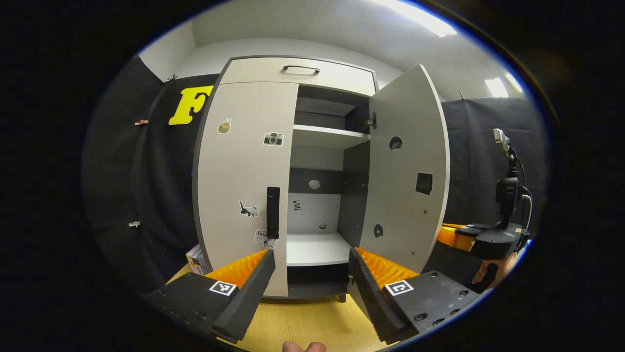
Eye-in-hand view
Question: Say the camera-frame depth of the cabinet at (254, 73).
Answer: 13.6 inches

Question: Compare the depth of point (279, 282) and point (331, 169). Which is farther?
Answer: Point (331, 169)

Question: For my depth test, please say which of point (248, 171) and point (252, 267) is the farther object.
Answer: Point (248, 171)

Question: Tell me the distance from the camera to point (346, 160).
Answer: 26.6 inches

